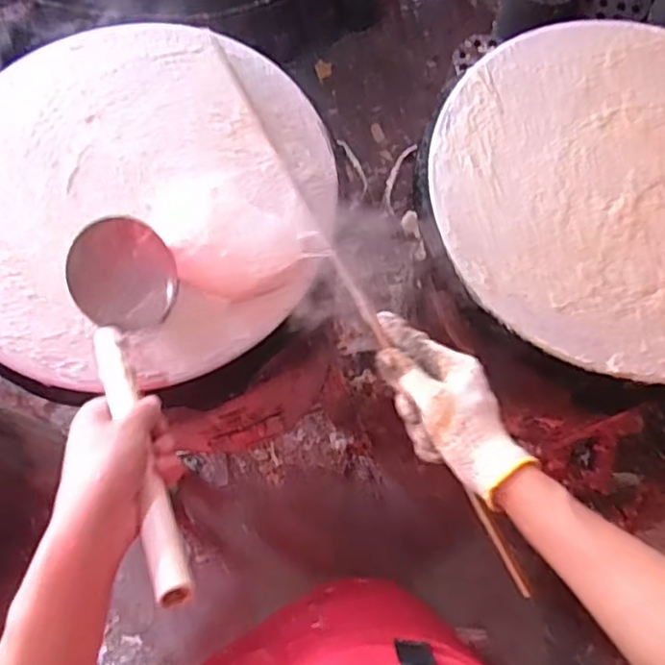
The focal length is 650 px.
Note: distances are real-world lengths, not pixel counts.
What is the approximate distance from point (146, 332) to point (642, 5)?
2.778 ft

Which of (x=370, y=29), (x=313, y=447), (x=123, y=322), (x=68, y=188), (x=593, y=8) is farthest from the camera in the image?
(x=370, y=29)

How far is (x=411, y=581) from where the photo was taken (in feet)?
4.36

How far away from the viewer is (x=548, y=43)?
2.158 ft

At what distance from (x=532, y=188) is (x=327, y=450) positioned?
0.89 metres

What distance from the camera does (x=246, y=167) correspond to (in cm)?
60.7

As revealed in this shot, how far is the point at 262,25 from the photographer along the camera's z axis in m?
1.51

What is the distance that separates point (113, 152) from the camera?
2.013ft

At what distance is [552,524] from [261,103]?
0.46 meters

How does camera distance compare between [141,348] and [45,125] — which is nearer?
[141,348]

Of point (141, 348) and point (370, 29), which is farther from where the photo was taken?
point (370, 29)

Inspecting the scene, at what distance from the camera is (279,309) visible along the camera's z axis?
22.62 inches

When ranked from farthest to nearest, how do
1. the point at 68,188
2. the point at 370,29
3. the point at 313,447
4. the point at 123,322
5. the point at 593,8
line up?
the point at 370,29
the point at 313,447
the point at 593,8
the point at 68,188
the point at 123,322

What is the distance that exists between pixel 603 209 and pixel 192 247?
37.0 cm

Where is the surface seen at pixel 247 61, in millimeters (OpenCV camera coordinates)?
(-86, -272, 652)

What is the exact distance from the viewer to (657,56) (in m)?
0.66

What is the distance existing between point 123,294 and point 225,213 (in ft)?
0.36

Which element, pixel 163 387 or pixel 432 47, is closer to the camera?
pixel 163 387

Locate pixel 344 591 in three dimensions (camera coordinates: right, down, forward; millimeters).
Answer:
(15, 321, 804)

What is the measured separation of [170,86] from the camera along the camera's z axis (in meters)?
0.64

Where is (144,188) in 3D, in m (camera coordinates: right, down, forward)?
(-0.175, -0.133, 0.602)

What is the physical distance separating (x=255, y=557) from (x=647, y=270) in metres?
1.03

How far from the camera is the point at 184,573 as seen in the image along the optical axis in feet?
1.16
